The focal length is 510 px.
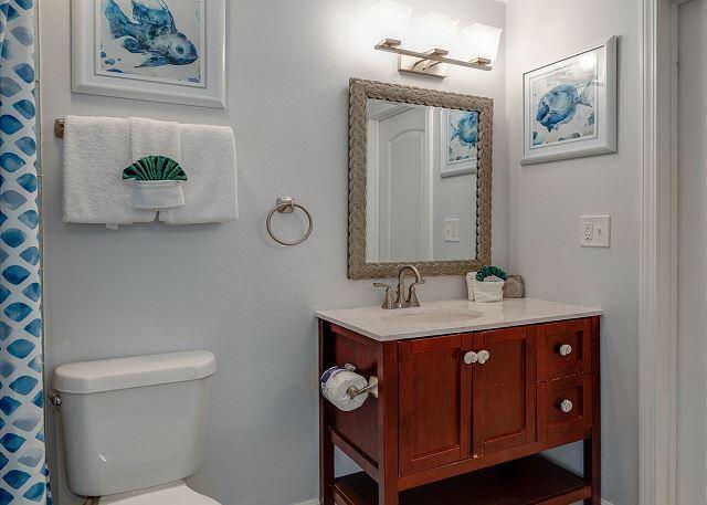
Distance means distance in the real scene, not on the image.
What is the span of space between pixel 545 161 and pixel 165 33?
62.3 inches

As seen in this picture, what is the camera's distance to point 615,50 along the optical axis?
74.3 inches

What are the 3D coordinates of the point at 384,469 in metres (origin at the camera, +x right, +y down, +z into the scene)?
(0.10, 0.66, 1.53)

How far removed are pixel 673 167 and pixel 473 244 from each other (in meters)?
0.84

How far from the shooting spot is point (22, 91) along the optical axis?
1044mm

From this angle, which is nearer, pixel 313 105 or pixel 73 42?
pixel 73 42

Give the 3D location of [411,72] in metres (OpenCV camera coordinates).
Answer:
(0.25, -0.76, 2.14)

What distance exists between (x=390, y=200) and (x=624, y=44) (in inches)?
40.7

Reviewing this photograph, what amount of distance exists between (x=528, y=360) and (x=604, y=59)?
1.17 meters

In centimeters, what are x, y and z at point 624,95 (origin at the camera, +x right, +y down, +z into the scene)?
(100, -58, 186)

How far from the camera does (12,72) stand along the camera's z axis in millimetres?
1035

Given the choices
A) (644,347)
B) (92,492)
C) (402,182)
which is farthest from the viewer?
(402,182)

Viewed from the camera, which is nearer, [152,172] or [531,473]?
[152,172]

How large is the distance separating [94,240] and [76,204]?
16cm

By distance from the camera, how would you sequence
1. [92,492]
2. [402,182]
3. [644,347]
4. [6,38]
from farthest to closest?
[402,182] → [644,347] → [92,492] → [6,38]

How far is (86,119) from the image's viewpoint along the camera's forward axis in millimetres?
1534

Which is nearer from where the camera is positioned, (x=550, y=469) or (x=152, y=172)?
(x=152, y=172)

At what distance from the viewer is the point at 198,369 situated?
1.59 metres

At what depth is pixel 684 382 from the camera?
176cm

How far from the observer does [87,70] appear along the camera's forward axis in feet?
5.23

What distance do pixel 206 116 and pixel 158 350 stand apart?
825 millimetres

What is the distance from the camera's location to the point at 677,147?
69.2 inches

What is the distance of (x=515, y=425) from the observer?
69.9 inches
